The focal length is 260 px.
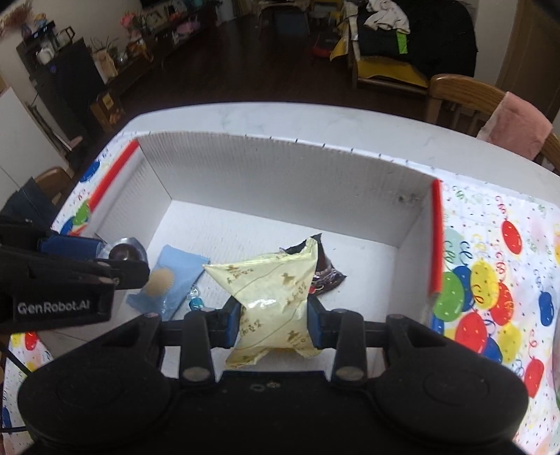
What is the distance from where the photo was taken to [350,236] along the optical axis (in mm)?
262

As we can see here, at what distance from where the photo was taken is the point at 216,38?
103.76 inches

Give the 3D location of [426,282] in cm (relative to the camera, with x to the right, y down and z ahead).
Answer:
(9.1, 2.6, 13.7)

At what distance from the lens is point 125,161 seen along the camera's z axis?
220 millimetres

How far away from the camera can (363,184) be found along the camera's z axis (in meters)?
0.196

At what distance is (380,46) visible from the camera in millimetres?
1168

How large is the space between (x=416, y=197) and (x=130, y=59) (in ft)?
9.563

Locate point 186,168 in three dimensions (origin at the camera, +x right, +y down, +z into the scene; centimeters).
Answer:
(-9.1, -7.2, 25.2)

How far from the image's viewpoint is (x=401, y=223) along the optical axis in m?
0.215

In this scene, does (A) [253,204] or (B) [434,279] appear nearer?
(B) [434,279]

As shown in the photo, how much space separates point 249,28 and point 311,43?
125.3cm

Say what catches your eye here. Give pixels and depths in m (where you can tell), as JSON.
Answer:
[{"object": "pale yellow snack packet", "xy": [273, 290], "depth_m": 0.131}, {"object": "small blue candy", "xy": [195, 303]}]

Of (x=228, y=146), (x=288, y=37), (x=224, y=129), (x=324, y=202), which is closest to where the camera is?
(x=228, y=146)

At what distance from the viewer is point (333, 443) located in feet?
0.120

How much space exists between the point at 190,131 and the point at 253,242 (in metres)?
0.128

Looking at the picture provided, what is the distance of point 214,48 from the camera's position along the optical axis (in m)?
2.405

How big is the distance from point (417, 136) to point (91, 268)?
415 mm

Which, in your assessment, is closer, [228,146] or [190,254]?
[228,146]
